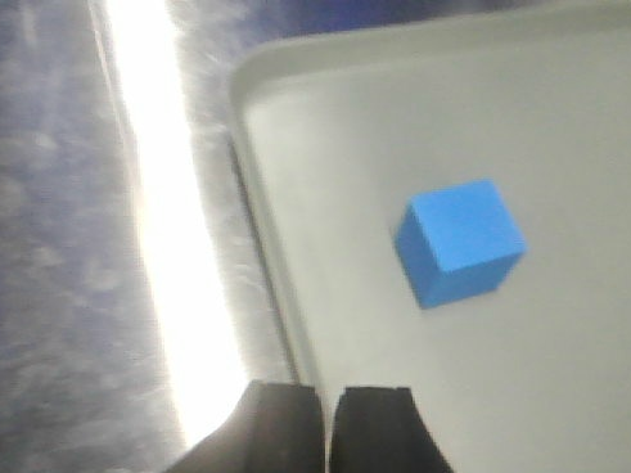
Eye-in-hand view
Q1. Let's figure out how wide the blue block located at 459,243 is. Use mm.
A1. 47mm

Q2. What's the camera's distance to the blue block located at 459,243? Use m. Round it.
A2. 0.24m

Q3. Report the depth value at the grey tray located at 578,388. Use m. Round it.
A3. 0.26m

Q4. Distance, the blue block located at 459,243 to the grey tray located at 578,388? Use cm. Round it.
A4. 8cm

